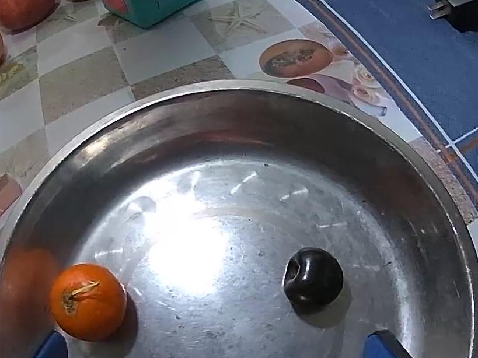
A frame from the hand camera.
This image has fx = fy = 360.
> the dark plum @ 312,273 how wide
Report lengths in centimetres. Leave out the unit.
2.8
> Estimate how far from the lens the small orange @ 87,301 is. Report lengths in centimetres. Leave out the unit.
14.8
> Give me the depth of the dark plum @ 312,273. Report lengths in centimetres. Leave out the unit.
14.8
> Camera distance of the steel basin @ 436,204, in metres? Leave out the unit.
0.142
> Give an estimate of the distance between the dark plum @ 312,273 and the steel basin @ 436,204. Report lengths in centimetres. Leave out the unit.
6.8
